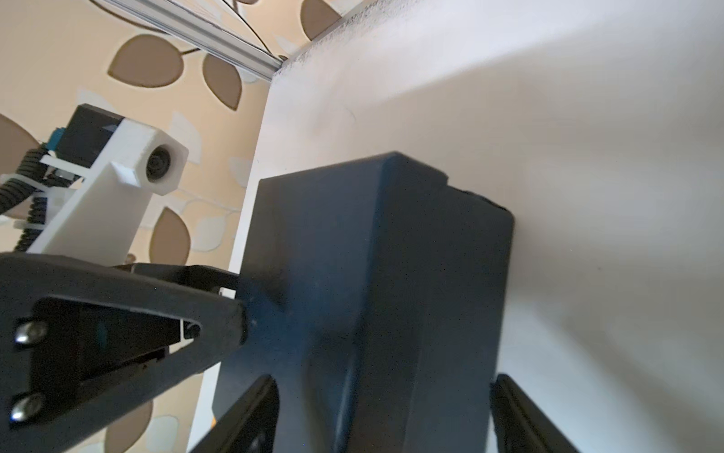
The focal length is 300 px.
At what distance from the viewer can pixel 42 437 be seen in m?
0.112

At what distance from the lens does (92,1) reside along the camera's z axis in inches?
17.58

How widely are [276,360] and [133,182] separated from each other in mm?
135

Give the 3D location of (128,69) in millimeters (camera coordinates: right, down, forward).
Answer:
(-348, -222, 477)

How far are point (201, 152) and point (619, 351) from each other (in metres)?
0.596

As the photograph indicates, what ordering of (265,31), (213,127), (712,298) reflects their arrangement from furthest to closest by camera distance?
(213,127), (265,31), (712,298)

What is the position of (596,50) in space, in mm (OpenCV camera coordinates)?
(95, -66, 114)

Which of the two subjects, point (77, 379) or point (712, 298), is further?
point (77, 379)

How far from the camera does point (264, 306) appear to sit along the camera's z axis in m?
0.153

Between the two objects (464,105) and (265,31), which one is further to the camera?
(265,31)

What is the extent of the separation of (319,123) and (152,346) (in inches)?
9.45

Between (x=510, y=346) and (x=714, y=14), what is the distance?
0.127 metres

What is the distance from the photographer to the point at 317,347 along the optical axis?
0.101 meters

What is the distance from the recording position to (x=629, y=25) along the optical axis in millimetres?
106

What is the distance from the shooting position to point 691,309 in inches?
3.24

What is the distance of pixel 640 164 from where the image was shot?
0.318 feet

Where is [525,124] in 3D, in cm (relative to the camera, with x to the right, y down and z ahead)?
(7.6, -4.4, 13.4)

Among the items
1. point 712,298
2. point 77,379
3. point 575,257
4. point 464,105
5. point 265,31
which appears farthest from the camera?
point 265,31

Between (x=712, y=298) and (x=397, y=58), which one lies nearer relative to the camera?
(x=712, y=298)

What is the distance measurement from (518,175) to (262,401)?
12.7 cm

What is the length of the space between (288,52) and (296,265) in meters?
0.481

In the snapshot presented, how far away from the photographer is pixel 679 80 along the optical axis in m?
0.091

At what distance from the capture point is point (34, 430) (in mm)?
112
